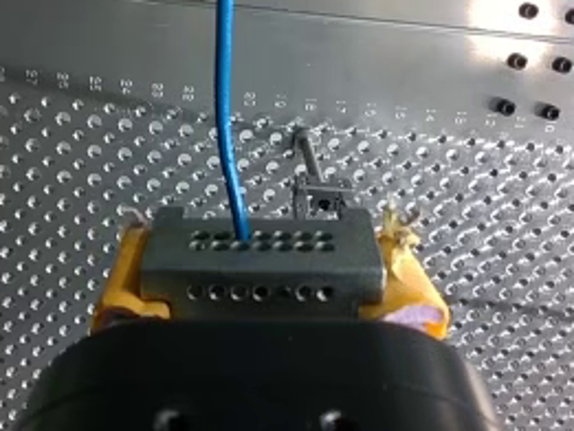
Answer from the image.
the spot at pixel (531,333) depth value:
51.0 cm
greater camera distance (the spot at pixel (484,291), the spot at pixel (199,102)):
The spot at pixel (484,291)
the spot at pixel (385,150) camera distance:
44.8 cm
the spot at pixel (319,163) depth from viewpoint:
45.0 cm
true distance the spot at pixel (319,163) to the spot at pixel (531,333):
21.3 cm
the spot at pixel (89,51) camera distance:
41.1 cm
